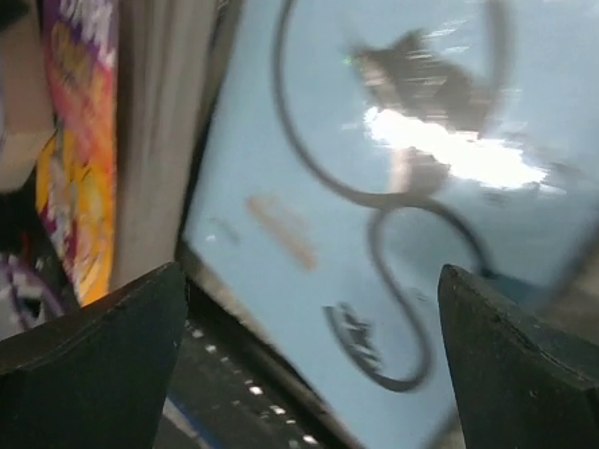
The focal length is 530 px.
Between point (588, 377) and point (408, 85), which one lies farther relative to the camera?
point (408, 85)

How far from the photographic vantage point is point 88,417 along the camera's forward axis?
9.4 cm

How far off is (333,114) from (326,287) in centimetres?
6.6

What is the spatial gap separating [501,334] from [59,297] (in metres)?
0.40

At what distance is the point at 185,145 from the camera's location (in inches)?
9.32

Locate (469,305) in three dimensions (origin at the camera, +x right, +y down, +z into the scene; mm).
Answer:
(38, 18, 117)

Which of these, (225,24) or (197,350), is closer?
(225,24)

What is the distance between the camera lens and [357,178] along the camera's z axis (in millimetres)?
180

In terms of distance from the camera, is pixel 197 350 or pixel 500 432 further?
pixel 197 350

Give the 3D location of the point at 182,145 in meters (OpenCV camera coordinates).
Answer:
(-0.051, -0.035, 0.236)

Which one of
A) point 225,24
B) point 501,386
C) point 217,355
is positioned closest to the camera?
point 501,386

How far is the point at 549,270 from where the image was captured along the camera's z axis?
13.9 centimetres

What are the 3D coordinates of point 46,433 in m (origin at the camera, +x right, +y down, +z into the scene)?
(-0.037, 0.031, 0.080)

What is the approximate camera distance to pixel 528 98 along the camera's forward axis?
0.13 m

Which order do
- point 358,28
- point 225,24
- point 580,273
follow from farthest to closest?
1. point 225,24
2. point 358,28
3. point 580,273

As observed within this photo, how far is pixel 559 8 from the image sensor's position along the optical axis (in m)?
0.12

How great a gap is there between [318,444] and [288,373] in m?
0.03

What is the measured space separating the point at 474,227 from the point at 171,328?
88 millimetres

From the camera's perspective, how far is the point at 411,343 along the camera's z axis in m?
0.18

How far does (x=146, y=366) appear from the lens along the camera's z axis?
4.74 inches

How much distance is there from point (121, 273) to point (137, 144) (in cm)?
6.9

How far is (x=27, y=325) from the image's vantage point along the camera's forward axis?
1.676 feet

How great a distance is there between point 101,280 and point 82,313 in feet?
0.56
